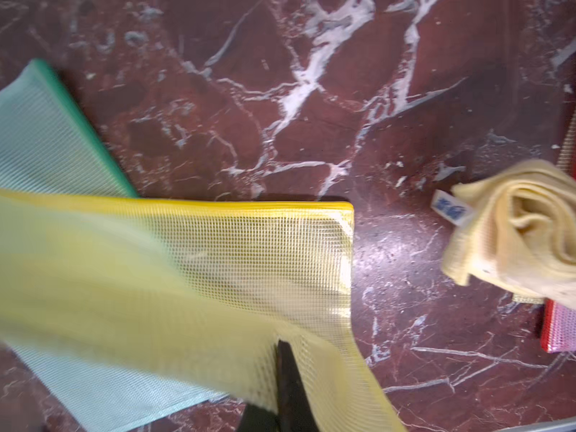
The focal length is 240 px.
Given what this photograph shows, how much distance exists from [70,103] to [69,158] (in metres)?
0.044

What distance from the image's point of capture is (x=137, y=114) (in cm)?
19.6

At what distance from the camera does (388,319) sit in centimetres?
25.3

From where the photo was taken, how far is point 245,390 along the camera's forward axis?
88mm

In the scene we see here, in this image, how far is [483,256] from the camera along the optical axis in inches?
6.09

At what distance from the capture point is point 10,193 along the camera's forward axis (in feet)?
0.684

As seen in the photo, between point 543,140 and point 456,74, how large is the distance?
0.090 m

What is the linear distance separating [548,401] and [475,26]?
372 mm

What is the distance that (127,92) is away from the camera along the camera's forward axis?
0.192 metres

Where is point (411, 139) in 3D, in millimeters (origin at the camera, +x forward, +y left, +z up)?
(204, -101, 59)

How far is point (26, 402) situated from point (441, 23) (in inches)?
22.70

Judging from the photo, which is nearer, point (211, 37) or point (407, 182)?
point (211, 37)

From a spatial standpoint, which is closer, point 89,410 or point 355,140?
point 355,140

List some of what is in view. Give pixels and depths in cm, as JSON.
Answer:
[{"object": "yellow document bag", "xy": [230, 261], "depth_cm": 22.4}, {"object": "green bag", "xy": [24, 130], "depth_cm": 19.6}]

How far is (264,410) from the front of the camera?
6.2cm

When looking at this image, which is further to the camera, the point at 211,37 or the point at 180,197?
the point at 180,197

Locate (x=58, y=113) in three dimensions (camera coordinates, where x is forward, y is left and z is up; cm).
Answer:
(19.2, 19.4, 8.1)

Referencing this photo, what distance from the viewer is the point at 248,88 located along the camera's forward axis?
0.629 feet
